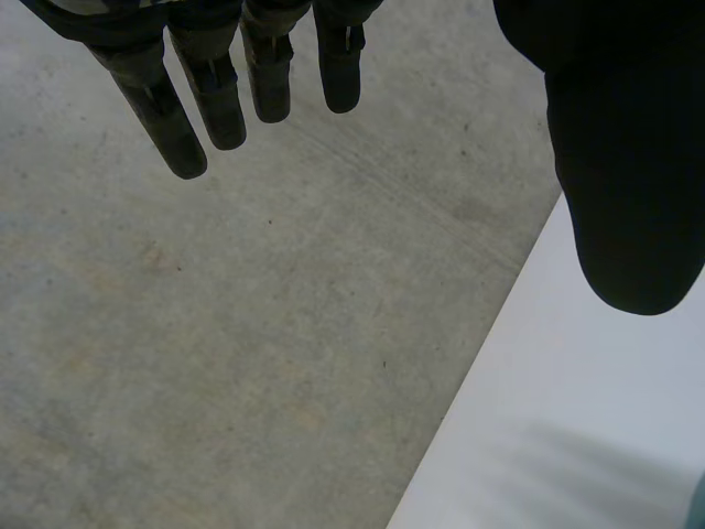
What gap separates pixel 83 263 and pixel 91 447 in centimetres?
20.7

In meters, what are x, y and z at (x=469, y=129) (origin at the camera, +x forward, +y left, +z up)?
(0.618, -0.167, 0.199)

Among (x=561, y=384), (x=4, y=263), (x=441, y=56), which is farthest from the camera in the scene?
(x=441, y=56)

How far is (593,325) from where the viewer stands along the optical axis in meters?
0.404

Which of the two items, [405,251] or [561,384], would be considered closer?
[561,384]

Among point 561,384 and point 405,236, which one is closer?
point 561,384

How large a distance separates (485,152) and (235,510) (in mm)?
562

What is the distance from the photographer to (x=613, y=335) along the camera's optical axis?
37.5 cm

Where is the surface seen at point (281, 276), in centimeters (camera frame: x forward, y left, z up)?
(53.8, 9.0, -1.0)

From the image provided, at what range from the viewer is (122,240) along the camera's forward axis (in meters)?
0.511

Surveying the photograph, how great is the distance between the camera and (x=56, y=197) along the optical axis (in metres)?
0.505

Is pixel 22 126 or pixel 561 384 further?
pixel 22 126

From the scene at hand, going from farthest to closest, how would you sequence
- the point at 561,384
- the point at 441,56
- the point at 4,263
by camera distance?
the point at 441,56
the point at 4,263
the point at 561,384

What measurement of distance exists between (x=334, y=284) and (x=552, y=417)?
28.4 centimetres

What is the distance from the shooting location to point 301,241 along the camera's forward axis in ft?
1.803

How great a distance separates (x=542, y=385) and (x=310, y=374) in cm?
26.1

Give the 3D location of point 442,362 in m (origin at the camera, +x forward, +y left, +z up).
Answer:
(0.557, -0.114, -0.121)

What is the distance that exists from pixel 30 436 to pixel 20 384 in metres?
0.058

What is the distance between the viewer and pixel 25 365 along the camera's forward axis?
474 mm

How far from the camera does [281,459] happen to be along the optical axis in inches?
19.95

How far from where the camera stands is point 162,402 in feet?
1.618

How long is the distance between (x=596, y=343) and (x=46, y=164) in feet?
2.052

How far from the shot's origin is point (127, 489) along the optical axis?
1.555 ft
